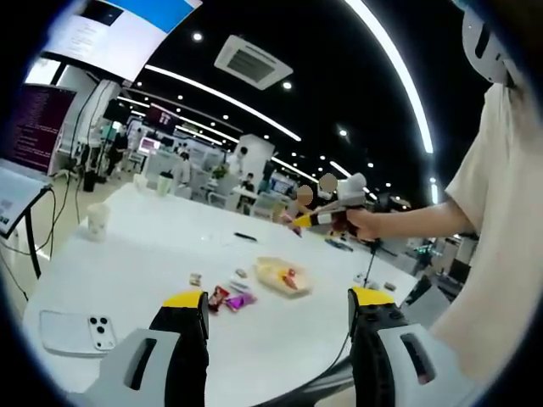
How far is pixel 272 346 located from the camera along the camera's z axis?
0.892 ft

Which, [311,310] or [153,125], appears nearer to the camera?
[311,310]

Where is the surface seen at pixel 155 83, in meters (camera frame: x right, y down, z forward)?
(-3.574, -3.715, 3.527)

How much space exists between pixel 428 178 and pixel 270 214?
4.130 metres

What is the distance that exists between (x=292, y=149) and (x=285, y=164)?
20.24 inches

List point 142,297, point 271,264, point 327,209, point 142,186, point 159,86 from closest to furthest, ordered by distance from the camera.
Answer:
point 142,297
point 327,209
point 271,264
point 142,186
point 159,86

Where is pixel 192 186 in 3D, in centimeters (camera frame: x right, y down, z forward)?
(-133.1, -34.1, 267.2)

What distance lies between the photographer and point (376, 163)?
4.211m

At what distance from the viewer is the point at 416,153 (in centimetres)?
283.8

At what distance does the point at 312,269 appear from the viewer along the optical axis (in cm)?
78.6

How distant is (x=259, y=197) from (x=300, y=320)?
3081 mm

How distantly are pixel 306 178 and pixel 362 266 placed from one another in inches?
166.88

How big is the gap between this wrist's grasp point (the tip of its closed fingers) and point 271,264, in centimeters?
53.0

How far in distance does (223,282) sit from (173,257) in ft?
0.527

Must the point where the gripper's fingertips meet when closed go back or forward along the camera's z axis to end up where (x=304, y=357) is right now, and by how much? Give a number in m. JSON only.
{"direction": "forward", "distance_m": 0.135}

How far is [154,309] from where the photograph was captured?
0.774ft

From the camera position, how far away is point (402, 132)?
2526 mm

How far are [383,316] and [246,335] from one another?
0.311 m

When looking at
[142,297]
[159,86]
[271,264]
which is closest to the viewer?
[142,297]

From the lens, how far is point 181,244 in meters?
0.523

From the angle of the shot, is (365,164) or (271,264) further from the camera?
(365,164)

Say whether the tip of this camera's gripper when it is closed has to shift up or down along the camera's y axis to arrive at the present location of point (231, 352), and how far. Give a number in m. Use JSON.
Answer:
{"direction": "down", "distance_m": 0.196}

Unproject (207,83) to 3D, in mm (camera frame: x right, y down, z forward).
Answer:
(-1516, -2786, 3140)

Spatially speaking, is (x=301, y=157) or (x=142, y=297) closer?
(x=142, y=297)

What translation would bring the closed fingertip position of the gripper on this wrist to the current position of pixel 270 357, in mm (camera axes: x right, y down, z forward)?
(-6, 220, 117)

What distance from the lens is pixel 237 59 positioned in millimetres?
1776

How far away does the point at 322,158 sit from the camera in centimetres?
515.0
